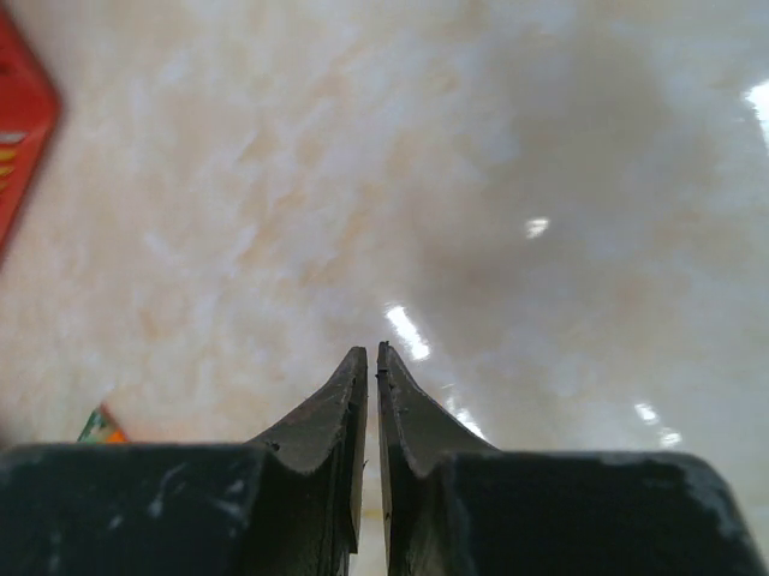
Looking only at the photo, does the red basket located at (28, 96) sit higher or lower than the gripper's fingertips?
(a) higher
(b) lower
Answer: a
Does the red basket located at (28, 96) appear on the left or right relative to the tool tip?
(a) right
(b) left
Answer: b
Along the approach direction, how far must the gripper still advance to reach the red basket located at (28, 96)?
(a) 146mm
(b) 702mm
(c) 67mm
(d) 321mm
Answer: a
